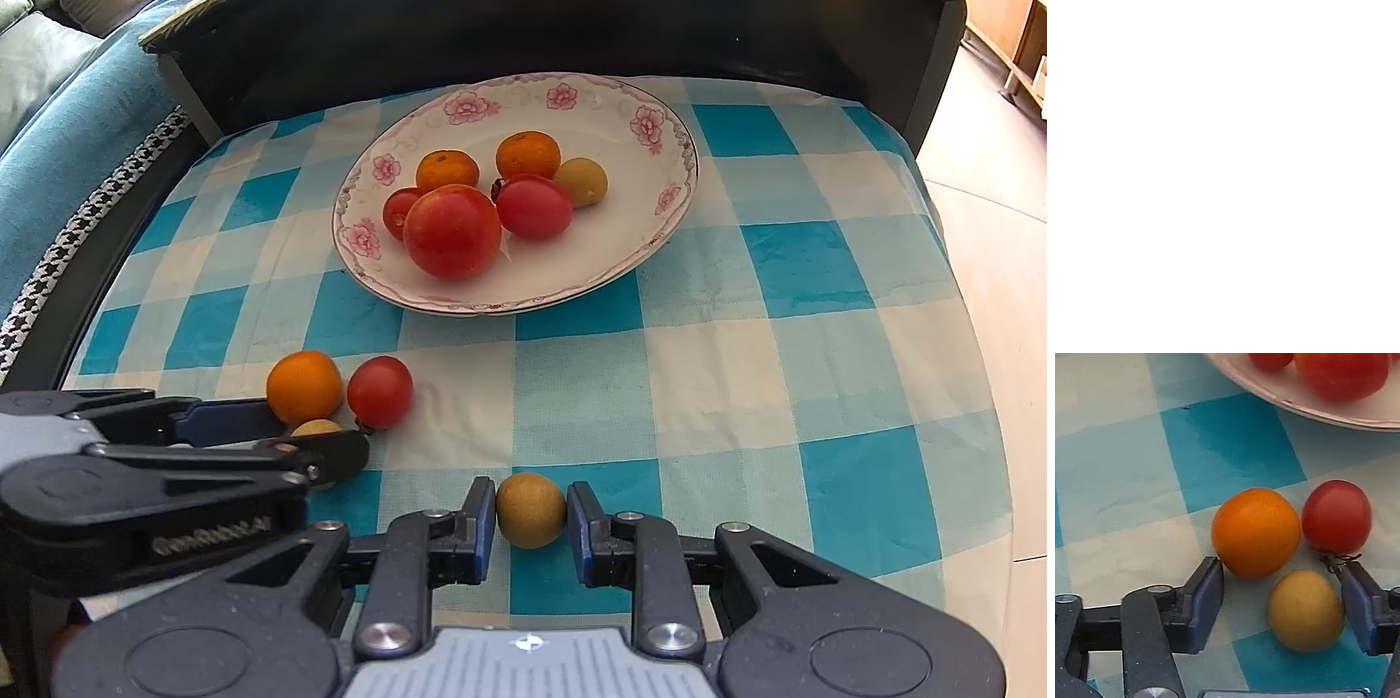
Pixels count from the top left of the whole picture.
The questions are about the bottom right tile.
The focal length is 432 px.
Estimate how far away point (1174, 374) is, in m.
0.215
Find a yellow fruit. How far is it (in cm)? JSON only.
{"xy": [1305, 610], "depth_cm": 13.8}
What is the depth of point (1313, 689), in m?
0.149
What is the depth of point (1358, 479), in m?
0.197
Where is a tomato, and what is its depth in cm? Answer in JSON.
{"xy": [1337, 516], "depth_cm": 16.4}
